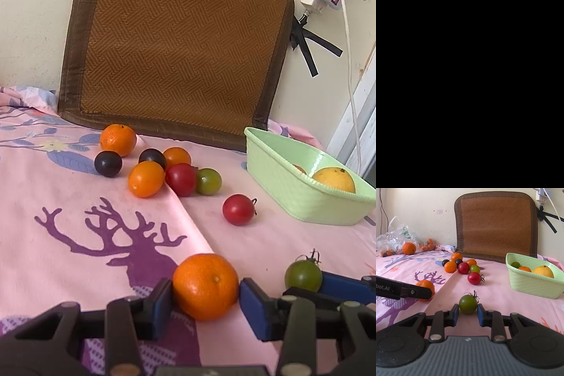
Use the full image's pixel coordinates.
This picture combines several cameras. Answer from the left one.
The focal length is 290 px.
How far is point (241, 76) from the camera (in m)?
0.470
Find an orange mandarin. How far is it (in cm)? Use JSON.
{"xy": [205, 287], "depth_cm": 14.1}
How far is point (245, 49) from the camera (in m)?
0.443
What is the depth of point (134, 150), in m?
0.315
